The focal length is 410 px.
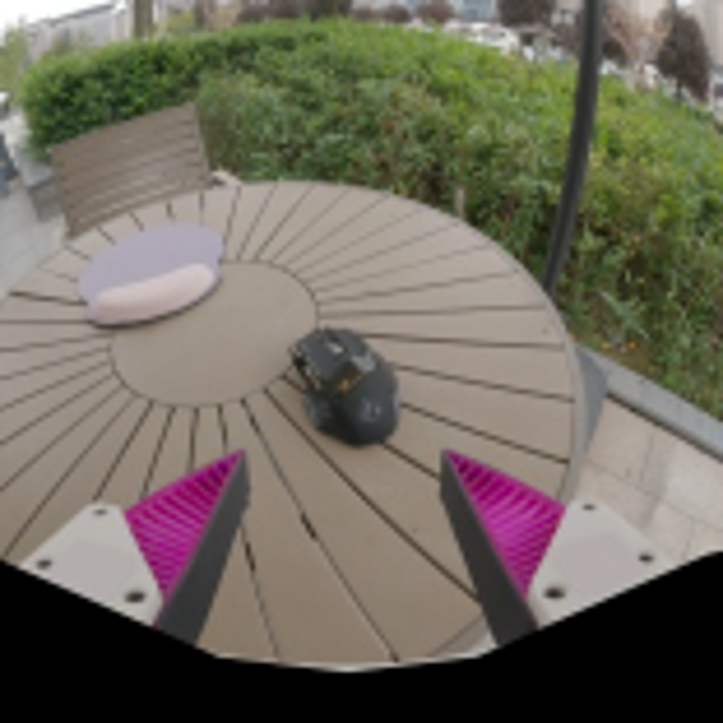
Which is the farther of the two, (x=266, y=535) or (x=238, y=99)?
(x=238, y=99)

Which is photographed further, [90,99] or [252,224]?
[90,99]

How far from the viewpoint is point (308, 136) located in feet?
7.252

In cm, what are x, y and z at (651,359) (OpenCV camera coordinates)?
(120.1, 3.8, 136.7)

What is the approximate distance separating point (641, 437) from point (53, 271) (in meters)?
1.788

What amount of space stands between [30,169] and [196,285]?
3.456m

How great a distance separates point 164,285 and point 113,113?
3305 millimetres

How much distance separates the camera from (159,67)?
2.511 metres

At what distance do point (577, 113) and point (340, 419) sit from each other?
0.800 metres

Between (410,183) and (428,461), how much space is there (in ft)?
6.049

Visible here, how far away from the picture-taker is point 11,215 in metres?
2.381

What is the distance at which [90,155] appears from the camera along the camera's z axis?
865mm

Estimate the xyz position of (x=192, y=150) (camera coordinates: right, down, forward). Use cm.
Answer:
(-52.3, -63.4, 104.7)

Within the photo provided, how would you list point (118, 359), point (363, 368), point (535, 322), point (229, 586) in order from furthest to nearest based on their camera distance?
point (535, 322) → point (118, 359) → point (363, 368) → point (229, 586)

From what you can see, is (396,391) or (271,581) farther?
(396,391)

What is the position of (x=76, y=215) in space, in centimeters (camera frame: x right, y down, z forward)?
(-82.2, -38.9, 89.6)

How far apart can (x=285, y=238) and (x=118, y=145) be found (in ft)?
2.686

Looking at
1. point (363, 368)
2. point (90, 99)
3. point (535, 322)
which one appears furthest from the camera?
point (90, 99)

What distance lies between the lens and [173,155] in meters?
1.019

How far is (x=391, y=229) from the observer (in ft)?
1.948

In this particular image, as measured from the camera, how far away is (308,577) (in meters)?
0.259

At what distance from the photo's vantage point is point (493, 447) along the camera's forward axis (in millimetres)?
334

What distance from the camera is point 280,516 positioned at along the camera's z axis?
291mm
